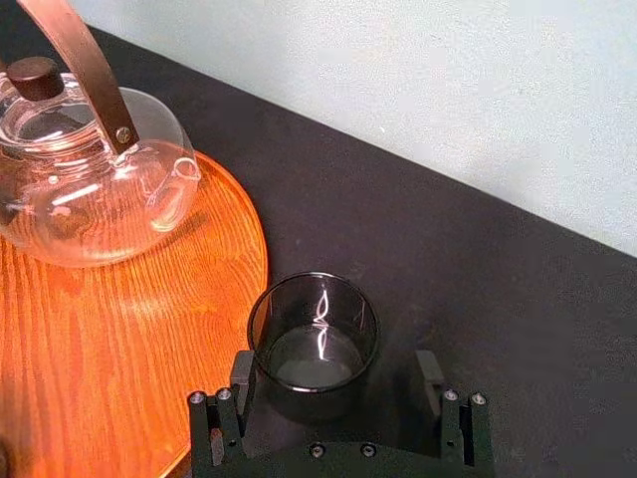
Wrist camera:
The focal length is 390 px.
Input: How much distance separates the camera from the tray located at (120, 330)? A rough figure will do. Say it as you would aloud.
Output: Twenty-five centimetres.
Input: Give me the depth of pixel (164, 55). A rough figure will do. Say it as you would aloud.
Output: Fifty centimetres.
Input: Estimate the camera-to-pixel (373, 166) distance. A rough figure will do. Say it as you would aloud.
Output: Thirty-six centimetres.
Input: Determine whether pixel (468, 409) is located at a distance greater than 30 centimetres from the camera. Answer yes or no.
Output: No.
